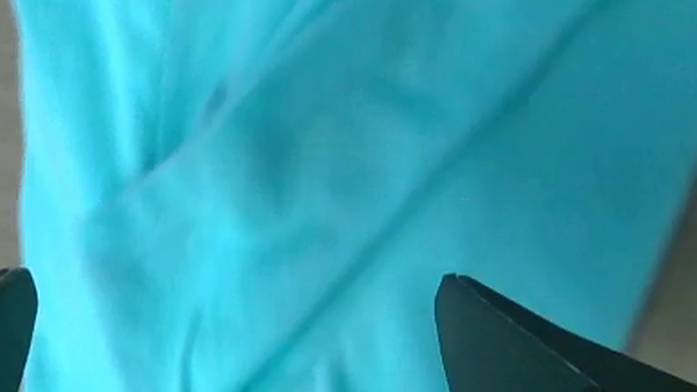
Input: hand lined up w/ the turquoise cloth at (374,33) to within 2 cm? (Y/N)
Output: N.
